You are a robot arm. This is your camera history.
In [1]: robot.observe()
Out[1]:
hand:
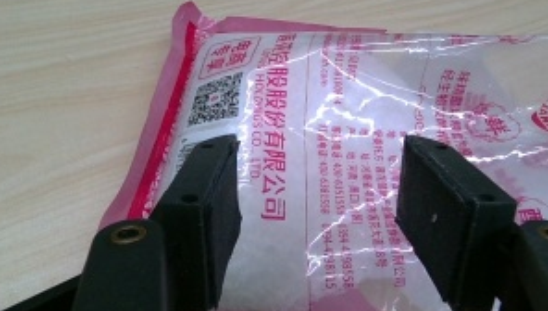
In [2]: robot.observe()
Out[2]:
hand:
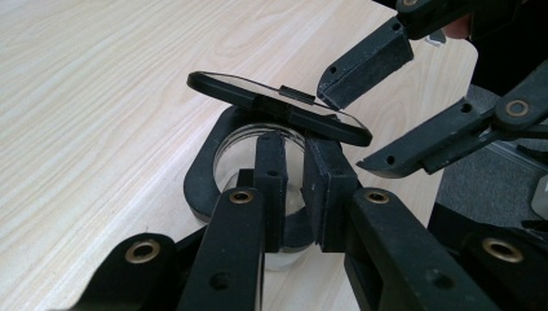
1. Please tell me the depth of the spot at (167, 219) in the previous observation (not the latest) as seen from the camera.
77 millimeters.
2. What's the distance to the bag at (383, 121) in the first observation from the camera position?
145 millimeters from the camera.
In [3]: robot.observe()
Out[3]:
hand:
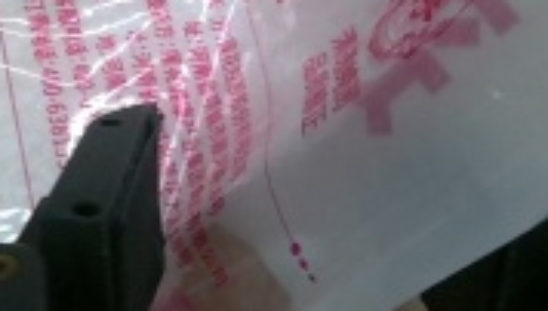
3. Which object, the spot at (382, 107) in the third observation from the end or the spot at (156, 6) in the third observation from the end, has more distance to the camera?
The spot at (156, 6) in the third observation from the end, it's more distant.
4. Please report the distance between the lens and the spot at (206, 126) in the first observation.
Depth: 143 millimeters.
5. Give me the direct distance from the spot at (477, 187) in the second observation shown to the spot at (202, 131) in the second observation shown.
It's about 1143 millimeters.
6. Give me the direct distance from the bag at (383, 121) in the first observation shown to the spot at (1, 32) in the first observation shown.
About 195 millimeters.
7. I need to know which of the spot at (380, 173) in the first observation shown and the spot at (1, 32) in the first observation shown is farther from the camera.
It's the spot at (1, 32) in the first observation shown.
